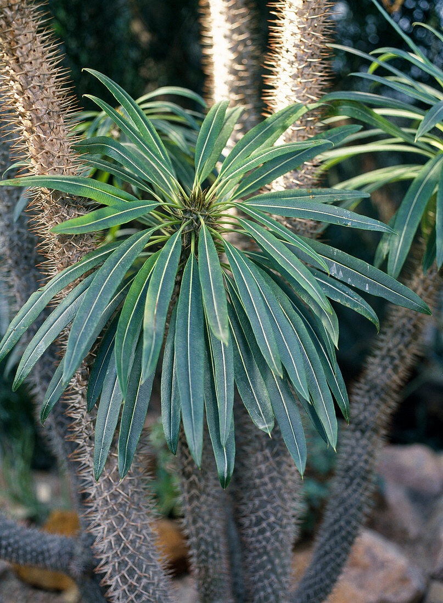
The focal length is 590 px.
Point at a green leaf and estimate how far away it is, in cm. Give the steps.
Location: (190, 356)
Endpoints: (190, 254), (198, 466)
Span in the image = √((198 − 190)² + (466 − 254)²) = 212 px
Physical span ≈ 23.0 cm
Depth = focal length × physical span ÷ span in the image = 590 × 23.0 ÷ 212 = 64.0 cm
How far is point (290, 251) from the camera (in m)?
0.673
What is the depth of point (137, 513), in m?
0.809
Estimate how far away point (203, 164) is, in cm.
74.9
